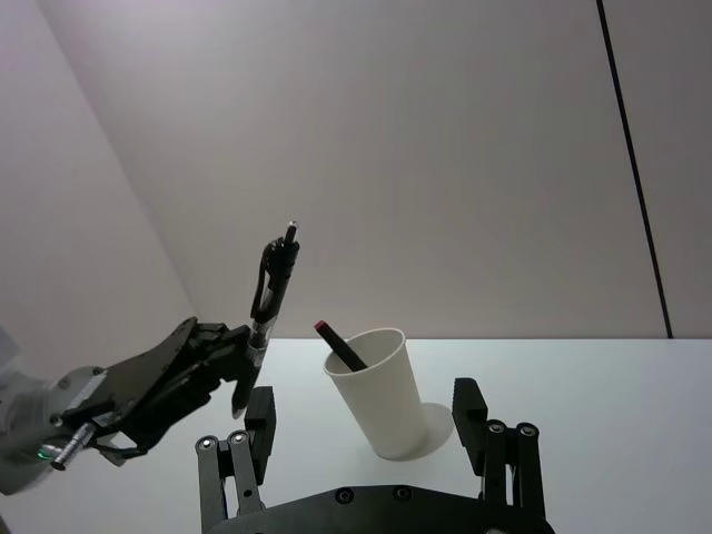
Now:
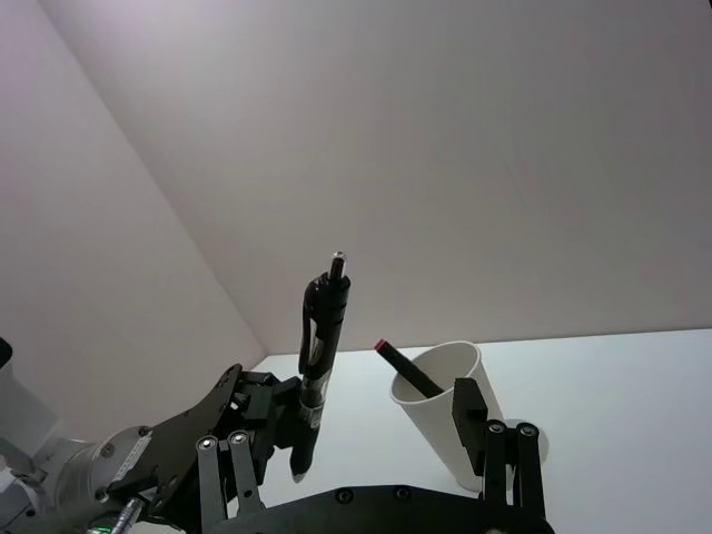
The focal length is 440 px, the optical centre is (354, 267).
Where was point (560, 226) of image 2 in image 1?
[487, 239]
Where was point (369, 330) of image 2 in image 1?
[312, 319]
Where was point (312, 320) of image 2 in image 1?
[266, 274]
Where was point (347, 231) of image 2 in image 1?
[302, 223]
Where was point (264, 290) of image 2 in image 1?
[214, 271]
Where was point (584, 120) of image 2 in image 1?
[514, 151]
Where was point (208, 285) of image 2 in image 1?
[158, 260]
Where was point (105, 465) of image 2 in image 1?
[61, 395]
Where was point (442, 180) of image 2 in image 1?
[392, 186]
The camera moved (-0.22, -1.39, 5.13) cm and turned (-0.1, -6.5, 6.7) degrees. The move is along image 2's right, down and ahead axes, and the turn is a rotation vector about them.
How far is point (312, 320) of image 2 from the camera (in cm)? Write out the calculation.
In image 1: (266, 274)
Lens distortion: small
Without the rotation = (266, 274) rotated by (0.1, 6.5, -6.7) degrees = (318, 280)
Disparity in y = 280 − 320 = -40 px
Pixels from centre = 280 − 267 = 13 px
Depth = (focal length × move down − pixels from centre × move ahead) ÷ disparity = (440 × (-1.39) − 13 × 5.13) ÷ (-40) = (-611.6 − 66.69) ÷ (-40) = -678.29 ÷ (-40) = 17.0 cm
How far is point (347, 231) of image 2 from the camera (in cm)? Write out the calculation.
In image 1: (302, 223)
Lens distortion: small
Without the rotation = (302, 223) rotated by (0.1, 6.5, -6.7) degrees = (347, 226)
Disparity in y = 226 − 231 = -5 px, too small to triangulate
Estimated depth ≈ 66.8 cm
